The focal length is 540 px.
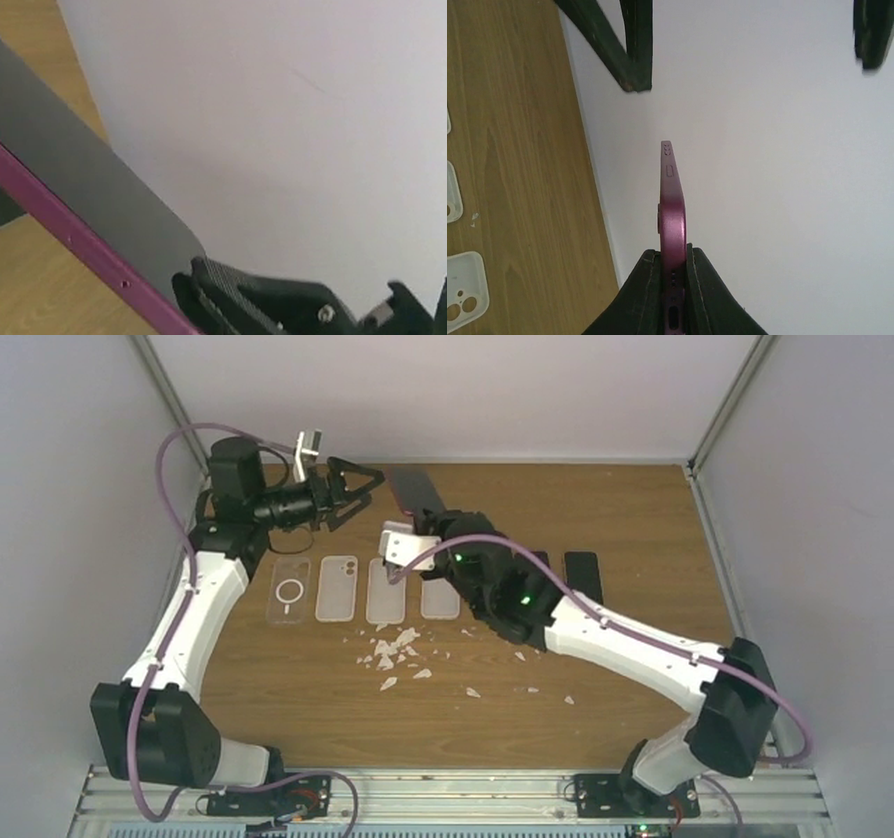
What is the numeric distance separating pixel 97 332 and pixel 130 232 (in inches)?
21.68

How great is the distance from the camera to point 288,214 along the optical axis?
0.844 m

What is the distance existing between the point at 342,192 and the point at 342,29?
236 millimetres

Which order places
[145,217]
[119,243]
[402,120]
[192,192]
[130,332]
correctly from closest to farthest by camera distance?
[119,243]
[145,217]
[130,332]
[402,120]
[192,192]

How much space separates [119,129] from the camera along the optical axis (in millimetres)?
866

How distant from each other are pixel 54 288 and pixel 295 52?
1.501 ft

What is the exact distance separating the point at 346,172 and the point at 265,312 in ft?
2.107

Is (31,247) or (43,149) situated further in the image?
(31,247)

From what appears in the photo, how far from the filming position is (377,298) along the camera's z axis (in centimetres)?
84.5

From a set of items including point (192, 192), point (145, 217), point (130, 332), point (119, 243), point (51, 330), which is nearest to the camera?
point (119, 243)

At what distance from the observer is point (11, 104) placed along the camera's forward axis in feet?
0.460

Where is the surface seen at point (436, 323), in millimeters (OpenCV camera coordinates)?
(37, 27, 101)

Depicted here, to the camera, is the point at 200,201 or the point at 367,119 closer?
the point at 367,119

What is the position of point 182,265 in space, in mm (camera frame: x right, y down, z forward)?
(-13, 30, 170)

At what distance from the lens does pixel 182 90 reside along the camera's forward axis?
0.832 metres

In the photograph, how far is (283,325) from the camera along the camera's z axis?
0.665 ft

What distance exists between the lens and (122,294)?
0.435ft

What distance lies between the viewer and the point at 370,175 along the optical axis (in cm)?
80.4

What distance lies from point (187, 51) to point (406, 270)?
17.93 inches

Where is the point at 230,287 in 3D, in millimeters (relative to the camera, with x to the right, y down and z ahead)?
(2, 35, 163)

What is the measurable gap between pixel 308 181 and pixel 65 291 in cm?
38.8

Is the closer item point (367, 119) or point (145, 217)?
point (145, 217)

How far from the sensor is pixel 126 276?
131mm
